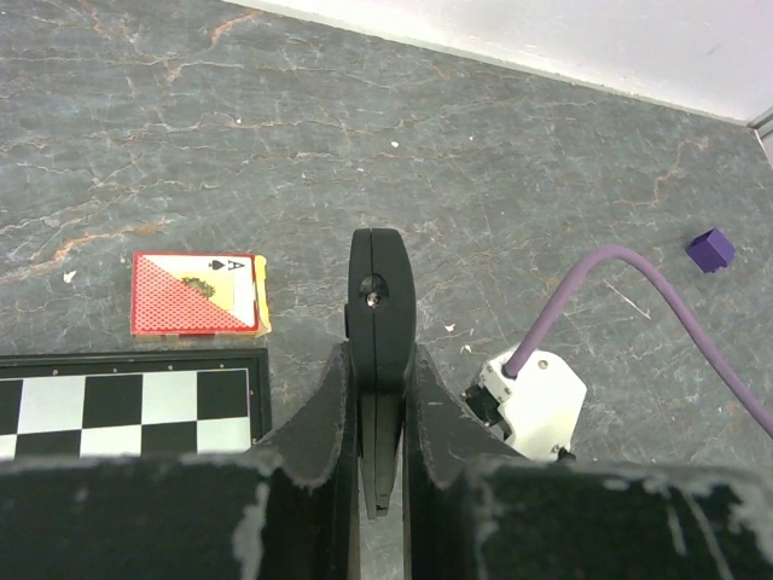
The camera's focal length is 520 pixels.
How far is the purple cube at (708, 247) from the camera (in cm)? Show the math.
Real size ≈ 4.5 cm
Edges: (699, 237), (725, 266)
Size in pixels = √((725 − 699)² + (266 − 237)²) = 39 px
Distance from the camera = focal length × real size ÷ size in pixels = 520 × 4.5 ÷ 39 = 60.0 cm
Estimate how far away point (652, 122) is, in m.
0.728
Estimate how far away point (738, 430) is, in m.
0.568
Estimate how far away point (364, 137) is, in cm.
53.5
